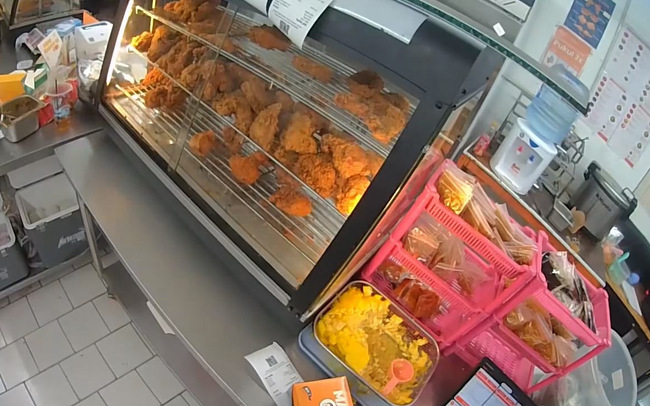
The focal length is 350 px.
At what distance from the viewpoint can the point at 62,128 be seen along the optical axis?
0.910m

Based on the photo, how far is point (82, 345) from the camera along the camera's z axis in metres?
1.175

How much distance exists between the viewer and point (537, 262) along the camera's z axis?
0.621 meters

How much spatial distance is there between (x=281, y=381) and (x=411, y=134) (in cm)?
52.0

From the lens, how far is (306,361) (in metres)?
0.705

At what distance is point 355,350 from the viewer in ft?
2.183

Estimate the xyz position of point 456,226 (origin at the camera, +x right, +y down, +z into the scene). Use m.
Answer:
(0.263, 0.046, 0.656)

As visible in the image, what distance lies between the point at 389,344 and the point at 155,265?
628mm

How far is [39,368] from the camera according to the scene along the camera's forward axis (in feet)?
3.310

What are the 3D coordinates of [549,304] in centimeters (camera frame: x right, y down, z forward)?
(48.1, 20.6, 59.6)

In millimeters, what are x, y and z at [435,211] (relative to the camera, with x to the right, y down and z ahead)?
(220, 16, 665)

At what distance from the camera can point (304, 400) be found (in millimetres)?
563

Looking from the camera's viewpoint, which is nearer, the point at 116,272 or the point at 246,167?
the point at 246,167

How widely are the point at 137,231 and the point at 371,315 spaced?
64.3cm

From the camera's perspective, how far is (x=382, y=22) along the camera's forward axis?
456mm

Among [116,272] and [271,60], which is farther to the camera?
[116,272]

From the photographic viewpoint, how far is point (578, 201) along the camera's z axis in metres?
2.027

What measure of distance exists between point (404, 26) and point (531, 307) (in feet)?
2.192

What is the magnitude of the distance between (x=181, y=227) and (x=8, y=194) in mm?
1524

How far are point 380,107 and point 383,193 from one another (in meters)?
0.200
